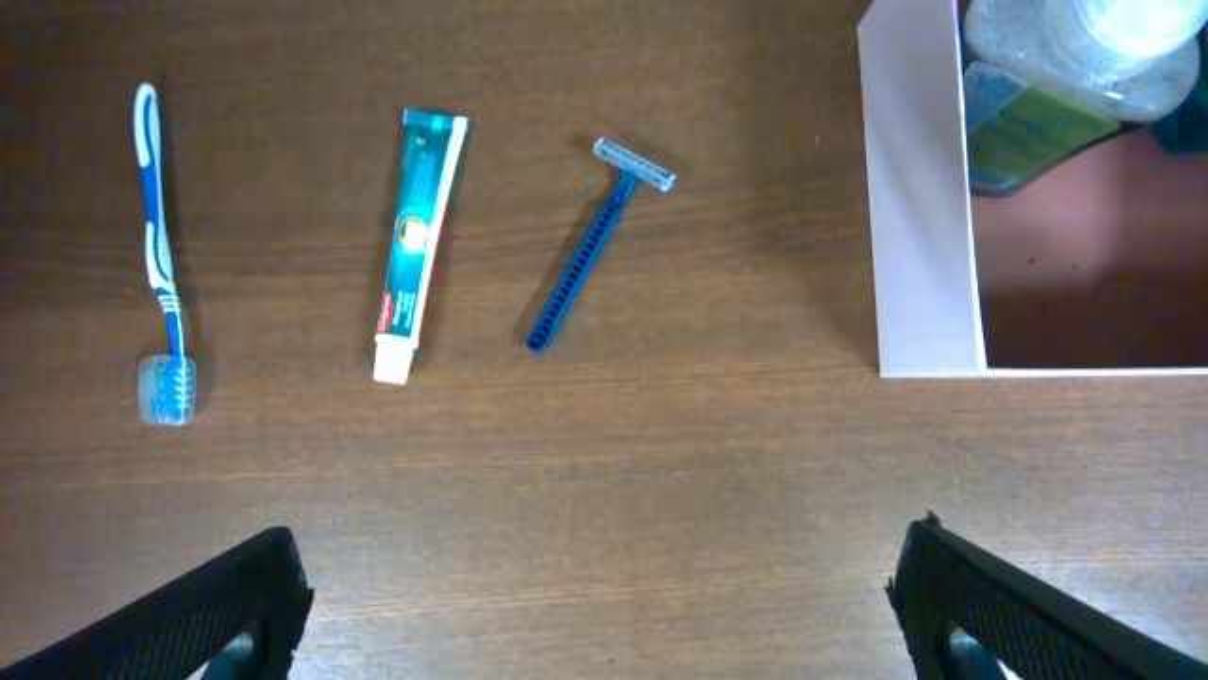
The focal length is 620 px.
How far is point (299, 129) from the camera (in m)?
0.338
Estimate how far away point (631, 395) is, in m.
0.317
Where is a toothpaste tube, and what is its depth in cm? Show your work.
Pixel: (435, 131)
Opposite edges: (402, 384), (436, 114)
Span in the image = sqrt((436 - 402)**2 + (384 - 114)**2) = 272 px
Physical span ~ 14.5 cm
Depth = focal length * physical span / span in the image = 620 * 14.5 / 272 = 33.1 cm
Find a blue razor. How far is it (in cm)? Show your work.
Pixel: (610, 152)
Opposite edges: (536, 351), (638, 155)
Span in the image = sqrt((638 - 536)**2 + (351 - 155)**2) = 221 px
Physical span ~ 11.3 cm
Depth = focal length * physical span / span in the image = 620 * 11.3 / 221 = 31.7 cm
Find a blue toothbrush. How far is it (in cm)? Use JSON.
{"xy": [165, 369], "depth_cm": 31.6}
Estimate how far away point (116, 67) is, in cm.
34.7
